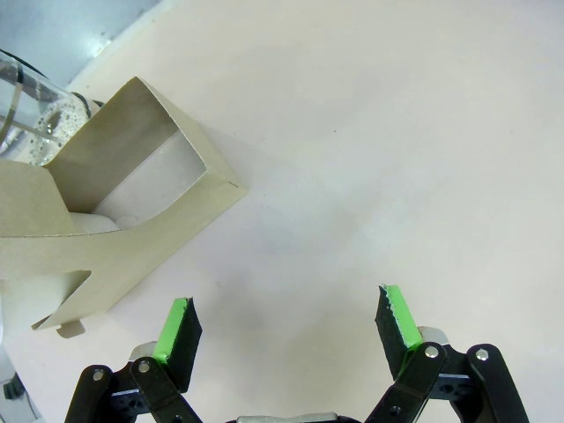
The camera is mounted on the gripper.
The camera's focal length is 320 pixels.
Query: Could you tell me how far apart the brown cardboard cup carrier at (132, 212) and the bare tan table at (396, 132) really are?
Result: around 231 millimeters
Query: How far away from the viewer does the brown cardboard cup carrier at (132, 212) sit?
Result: around 261 millimeters
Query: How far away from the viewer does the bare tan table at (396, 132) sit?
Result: around 234 millimeters
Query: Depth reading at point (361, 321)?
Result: around 228 millimeters
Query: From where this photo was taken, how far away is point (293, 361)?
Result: around 233 millimeters
